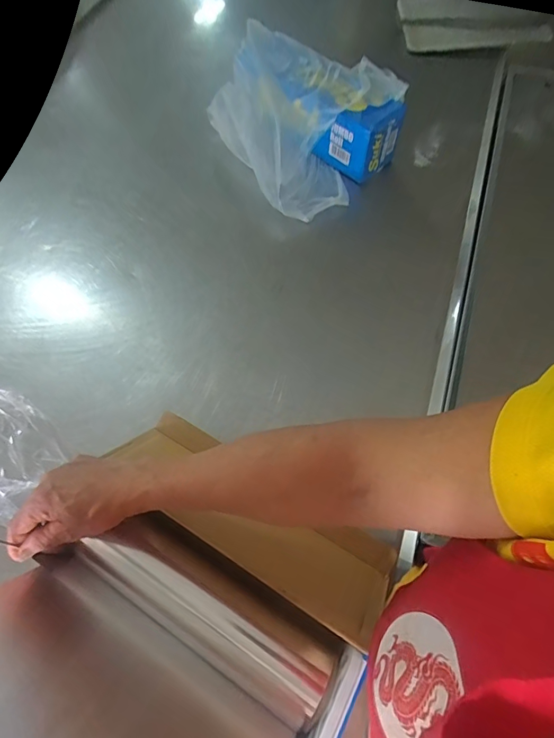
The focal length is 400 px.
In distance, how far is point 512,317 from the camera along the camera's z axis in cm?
122.7

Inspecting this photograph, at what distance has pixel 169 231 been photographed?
720mm

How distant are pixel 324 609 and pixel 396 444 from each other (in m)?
0.22

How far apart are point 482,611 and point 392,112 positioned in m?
0.77

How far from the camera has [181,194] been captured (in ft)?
2.48

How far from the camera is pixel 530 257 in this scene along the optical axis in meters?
1.06

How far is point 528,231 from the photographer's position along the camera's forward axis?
1.00m

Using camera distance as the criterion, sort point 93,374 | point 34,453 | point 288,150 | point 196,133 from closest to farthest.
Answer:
point 34,453, point 93,374, point 288,150, point 196,133

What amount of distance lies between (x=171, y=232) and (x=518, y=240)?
2.844 ft

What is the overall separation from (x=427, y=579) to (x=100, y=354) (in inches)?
21.46

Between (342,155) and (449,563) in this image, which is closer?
(449,563)

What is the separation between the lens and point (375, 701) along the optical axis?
12.29 inches

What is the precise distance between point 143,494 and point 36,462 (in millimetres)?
272

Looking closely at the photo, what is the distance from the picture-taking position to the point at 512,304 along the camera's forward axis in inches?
47.07

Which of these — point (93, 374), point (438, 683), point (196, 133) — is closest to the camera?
point (438, 683)

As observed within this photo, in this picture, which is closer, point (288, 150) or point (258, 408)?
point (258, 408)

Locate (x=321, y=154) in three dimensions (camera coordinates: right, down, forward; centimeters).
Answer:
(8.6, -41.7, 77.5)

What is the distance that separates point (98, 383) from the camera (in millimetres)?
619

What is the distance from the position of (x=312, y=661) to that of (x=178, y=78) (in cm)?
119.4

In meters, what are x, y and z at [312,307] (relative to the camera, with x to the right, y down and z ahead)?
(0.062, -0.105, 0.687)

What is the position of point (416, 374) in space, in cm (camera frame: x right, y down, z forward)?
(23.6, 0.9, 67.6)

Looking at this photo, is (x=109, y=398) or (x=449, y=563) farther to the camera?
(x=109, y=398)

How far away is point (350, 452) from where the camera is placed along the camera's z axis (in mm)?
298
